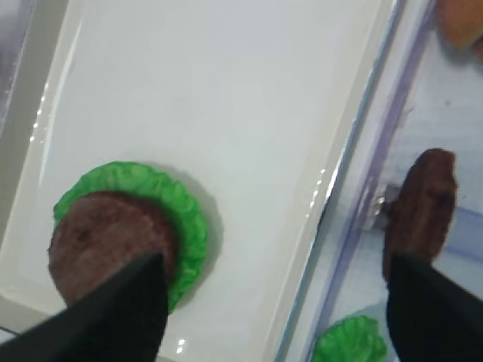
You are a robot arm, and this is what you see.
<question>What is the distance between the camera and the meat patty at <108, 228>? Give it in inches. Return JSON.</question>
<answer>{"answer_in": 11}</answer>
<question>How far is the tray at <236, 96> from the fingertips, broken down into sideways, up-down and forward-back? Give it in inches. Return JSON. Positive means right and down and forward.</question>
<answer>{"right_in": -1, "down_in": -1, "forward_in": 9}</answer>
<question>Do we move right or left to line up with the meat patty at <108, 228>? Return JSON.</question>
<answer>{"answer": "left"}</answer>
